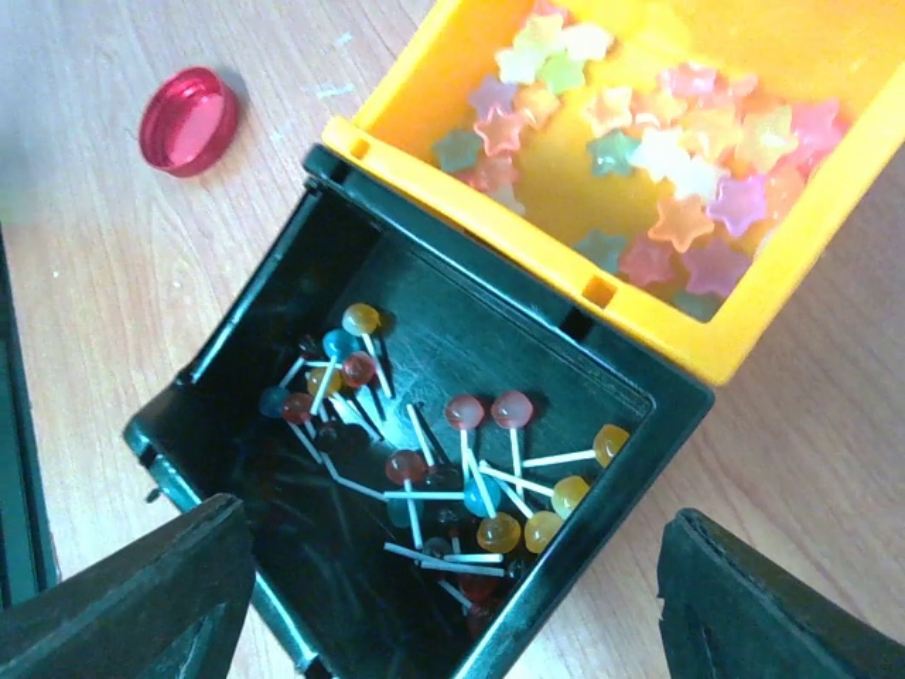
To get the round red lid more centred, should the arm rotate the camera a bit right? No
For the yellow bin near 812,50 to come early in a sideways sweep across the picture, which side should the sweep start on, right or left? Right
